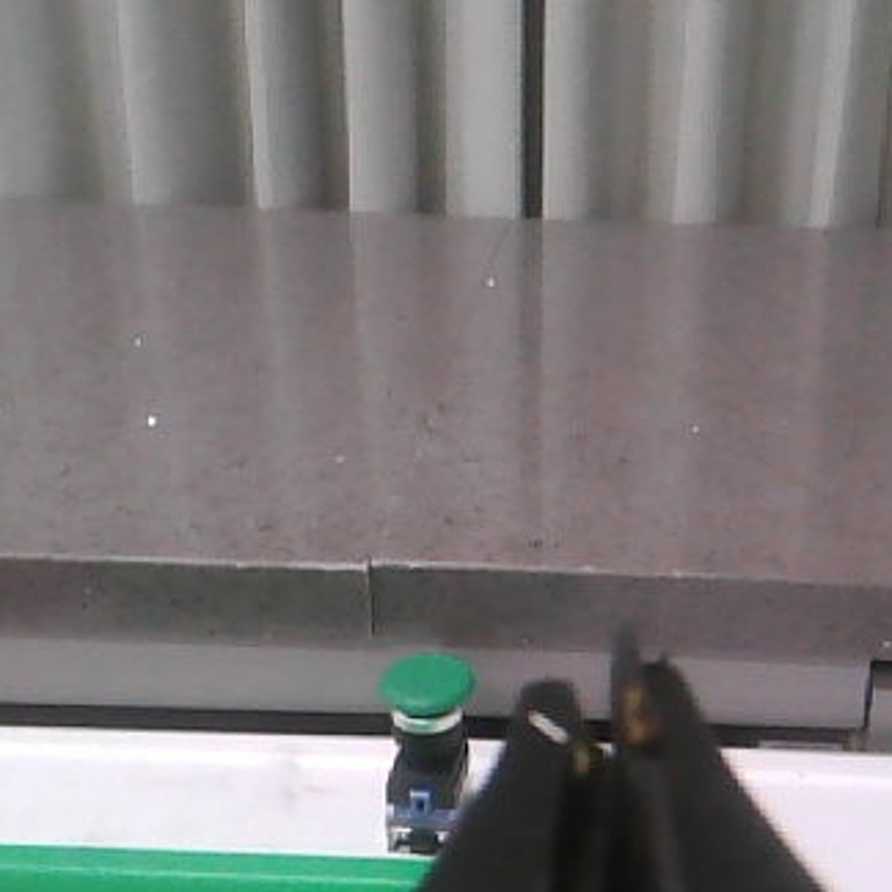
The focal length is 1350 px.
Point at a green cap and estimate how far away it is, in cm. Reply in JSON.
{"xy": [428, 686], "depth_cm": 53.9}
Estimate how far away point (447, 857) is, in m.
0.085
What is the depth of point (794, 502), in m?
0.658
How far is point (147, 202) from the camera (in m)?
1.180
